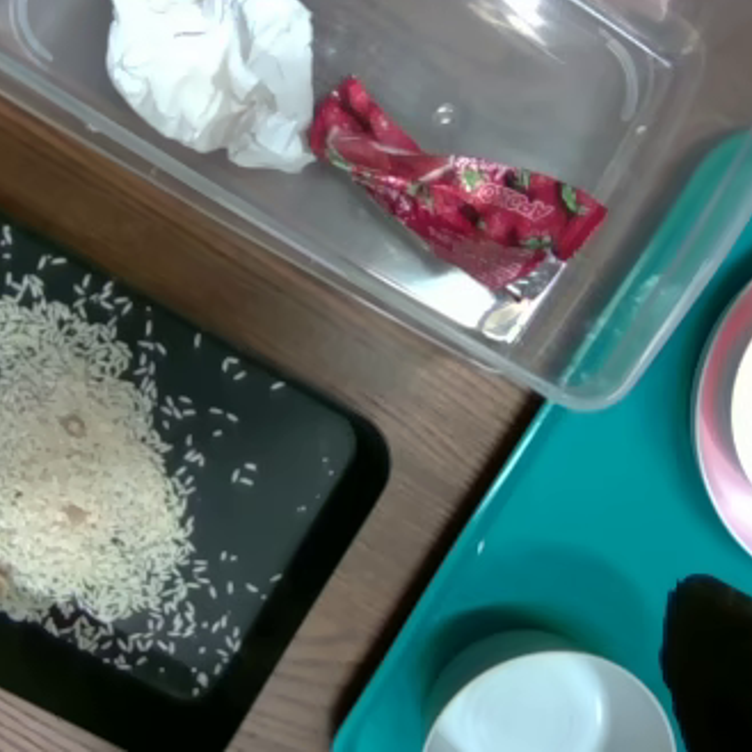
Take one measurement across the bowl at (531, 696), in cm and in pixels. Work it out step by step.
Actual size ≈ 10.0 cm
Edges: (433, 691), (650, 691)
Size in pixels = 650 − 433 = 217 px
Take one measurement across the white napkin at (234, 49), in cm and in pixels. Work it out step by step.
Actual size ≈ 8.4 cm
Edges: (108, 52), (309, 48)
Size in pixels = √((309 − 108)² + (52 − 48)²) = 201 px
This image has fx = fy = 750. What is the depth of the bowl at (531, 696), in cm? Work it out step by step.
Depth = focal length × actual size / size in pixels = 750 × 10.0 / 217 = 34.6 cm
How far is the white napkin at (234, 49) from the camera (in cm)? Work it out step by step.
Depth = focal length × actual size / size in pixels = 750 × 8.4 / 201 = 31.3 cm
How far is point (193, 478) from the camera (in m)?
0.358
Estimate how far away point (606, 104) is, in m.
0.357
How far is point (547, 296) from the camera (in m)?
0.360
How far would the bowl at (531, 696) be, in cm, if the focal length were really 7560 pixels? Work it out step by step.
Depth = focal length × actual size / size in pixels = 7560 × 10.0 / 217 = 348.4 cm
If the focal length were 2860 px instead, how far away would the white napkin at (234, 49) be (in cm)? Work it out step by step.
Depth = focal length × actual size / size in pixels = 2860 × 8.4 / 201 = 119.5 cm
